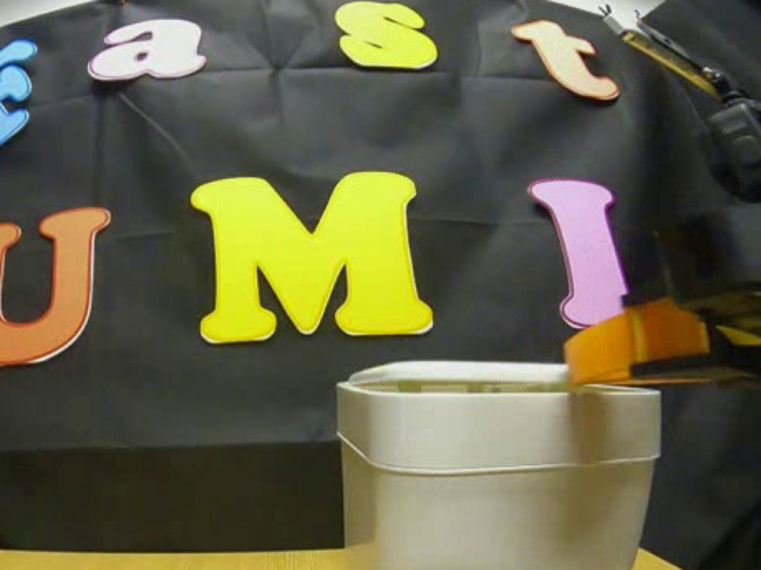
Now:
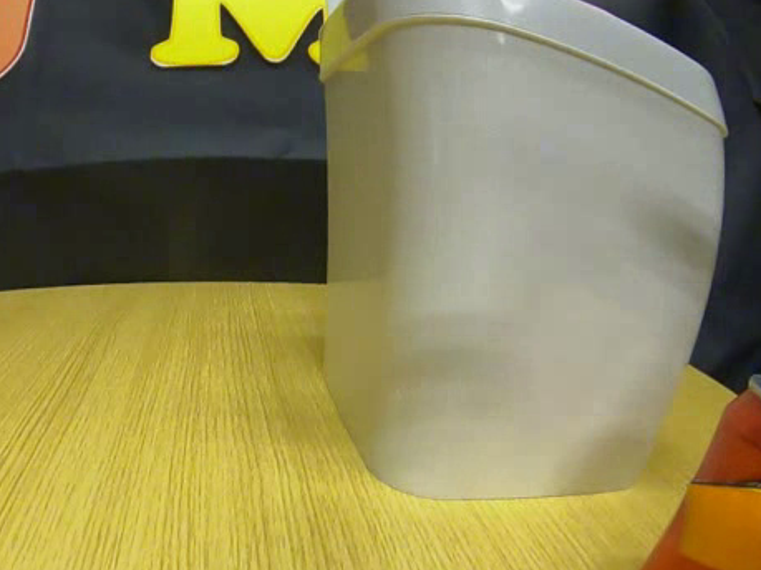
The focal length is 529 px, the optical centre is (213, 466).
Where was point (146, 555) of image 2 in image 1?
out of view
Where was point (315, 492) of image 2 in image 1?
out of view
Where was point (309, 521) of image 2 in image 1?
out of view
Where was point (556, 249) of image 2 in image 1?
out of view
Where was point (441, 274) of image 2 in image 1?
out of view
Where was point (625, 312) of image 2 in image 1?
out of view
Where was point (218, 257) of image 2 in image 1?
[267, 528]
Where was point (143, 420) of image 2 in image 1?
out of view
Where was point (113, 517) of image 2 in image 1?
out of view
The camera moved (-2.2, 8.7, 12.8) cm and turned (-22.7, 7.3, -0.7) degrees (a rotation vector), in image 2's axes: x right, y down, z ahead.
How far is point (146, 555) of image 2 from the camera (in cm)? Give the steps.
Match in image 1: out of view, so can't triangulate
Estimated depth ~ 20.0 cm
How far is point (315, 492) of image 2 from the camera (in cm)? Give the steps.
Match in image 1: out of view, so can't triangulate
Estimated depth ~ 23.8 cm
